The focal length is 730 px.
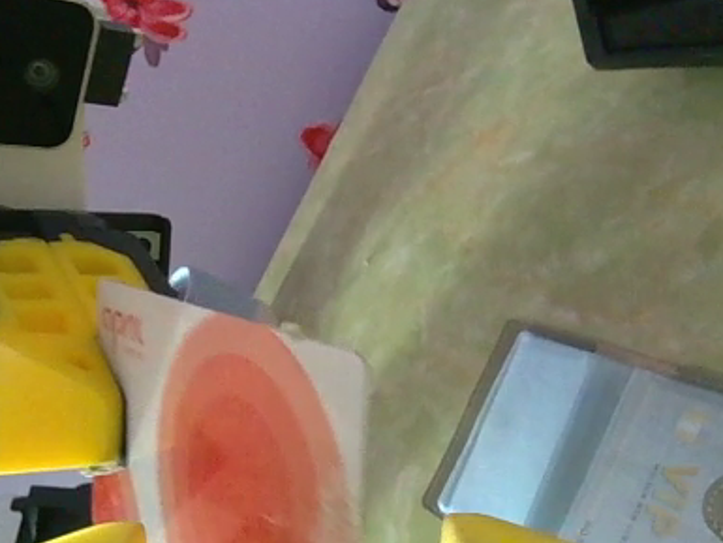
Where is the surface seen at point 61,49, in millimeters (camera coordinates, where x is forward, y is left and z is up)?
(181, 78, 57)

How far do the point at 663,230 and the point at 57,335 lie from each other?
271 mm

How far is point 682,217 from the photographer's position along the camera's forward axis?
1.073ft

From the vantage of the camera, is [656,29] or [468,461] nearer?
[656,29]

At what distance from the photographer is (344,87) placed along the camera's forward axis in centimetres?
79.3

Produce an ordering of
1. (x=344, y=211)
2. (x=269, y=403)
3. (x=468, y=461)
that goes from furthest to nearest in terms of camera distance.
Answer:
(x=344, y=211) → (x=468, y=461) → (x=269, y=403)

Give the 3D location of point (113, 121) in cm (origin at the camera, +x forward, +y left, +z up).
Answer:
(70.2, 24.6, 14.9)

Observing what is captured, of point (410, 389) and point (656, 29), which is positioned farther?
point (410, 389)

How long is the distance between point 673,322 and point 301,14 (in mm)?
570

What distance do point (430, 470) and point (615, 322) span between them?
0.405ft

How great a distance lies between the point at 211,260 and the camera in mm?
766

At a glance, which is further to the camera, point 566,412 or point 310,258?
point 310,258

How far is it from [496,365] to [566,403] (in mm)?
55

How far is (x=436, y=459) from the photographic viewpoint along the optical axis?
0.387 metres

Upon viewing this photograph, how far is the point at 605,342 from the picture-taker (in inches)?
13.02

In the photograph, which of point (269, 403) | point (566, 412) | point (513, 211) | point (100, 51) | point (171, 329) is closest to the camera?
point (269, 403)

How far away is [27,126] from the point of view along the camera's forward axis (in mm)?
187

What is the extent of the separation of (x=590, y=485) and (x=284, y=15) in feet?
1.974

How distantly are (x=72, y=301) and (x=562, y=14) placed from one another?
1.326 feet

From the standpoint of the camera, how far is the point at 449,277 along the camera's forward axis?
17.73 inches

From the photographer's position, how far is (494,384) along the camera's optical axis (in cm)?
36.6

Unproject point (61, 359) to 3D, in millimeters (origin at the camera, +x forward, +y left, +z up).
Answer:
(138, 59, -17)

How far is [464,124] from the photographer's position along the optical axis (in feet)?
1.686
